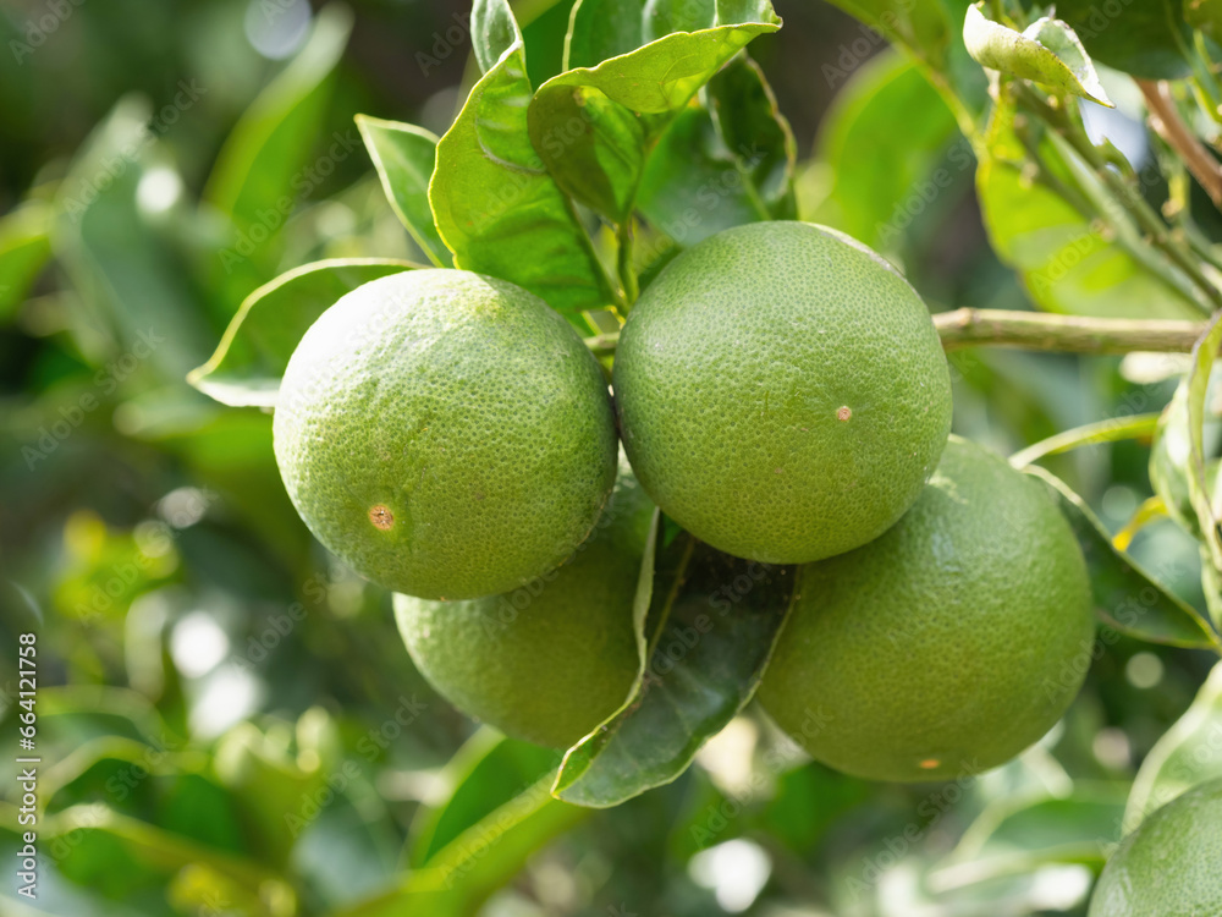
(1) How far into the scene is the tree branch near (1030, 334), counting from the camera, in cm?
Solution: It's about 36.7 cm away.
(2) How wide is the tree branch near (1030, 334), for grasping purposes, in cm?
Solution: About 0.7 cm across.
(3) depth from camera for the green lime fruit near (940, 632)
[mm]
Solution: Its depth is about 340 mm.
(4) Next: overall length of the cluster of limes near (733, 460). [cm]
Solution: Approximately 14.9 cm.
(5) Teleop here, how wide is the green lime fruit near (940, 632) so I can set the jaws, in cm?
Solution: roughly 6.6 cm
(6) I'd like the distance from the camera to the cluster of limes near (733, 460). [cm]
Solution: 31.1 cm or so.
